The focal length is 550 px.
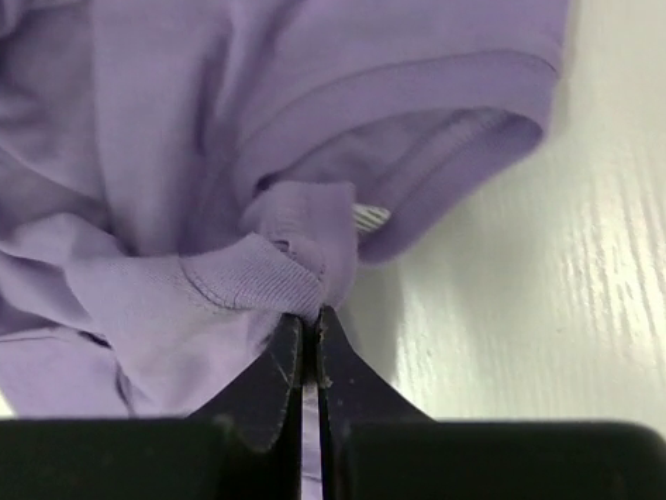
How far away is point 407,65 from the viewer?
0.608 ft

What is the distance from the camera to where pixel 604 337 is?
189 millimetres

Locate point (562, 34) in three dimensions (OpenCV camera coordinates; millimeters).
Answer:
(74, -69, 177)

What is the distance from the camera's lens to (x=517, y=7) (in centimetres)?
17.9

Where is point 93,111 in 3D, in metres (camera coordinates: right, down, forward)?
(-0.101, -0.058, 0.227)

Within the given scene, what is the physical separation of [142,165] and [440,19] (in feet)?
0.395

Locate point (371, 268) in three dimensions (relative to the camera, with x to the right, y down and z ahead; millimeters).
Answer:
(14, 7, 206)

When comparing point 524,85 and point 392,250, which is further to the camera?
point 392,250

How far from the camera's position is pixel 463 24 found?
0.182 meters

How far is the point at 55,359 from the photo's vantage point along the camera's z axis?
0.828ft

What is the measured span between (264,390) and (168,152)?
0.141m

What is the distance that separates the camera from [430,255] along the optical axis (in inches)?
8.09

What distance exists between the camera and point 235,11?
197 mm

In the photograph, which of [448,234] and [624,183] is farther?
[448,234]

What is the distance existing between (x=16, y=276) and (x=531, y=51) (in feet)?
0.752

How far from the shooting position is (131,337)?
0.178 m

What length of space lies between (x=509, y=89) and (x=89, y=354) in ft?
0.674

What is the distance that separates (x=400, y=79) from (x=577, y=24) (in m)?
0.060

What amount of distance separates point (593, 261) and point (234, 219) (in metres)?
0.128

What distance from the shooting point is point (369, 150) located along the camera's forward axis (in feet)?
0.635
